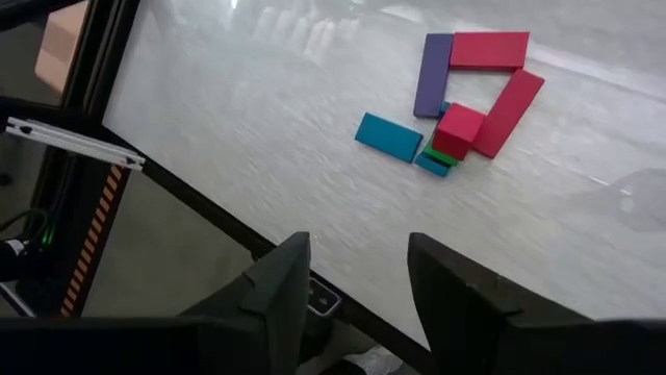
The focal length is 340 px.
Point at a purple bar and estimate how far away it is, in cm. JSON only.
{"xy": [434, 76], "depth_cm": 30.7}
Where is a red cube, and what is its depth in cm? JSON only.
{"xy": [457, 129], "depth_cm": 26.2}
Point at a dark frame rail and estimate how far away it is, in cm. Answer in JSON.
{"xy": [208, 208], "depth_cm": 43.4}
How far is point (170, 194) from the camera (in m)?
0.469
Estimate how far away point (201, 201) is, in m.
0.438
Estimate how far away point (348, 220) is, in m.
0.360
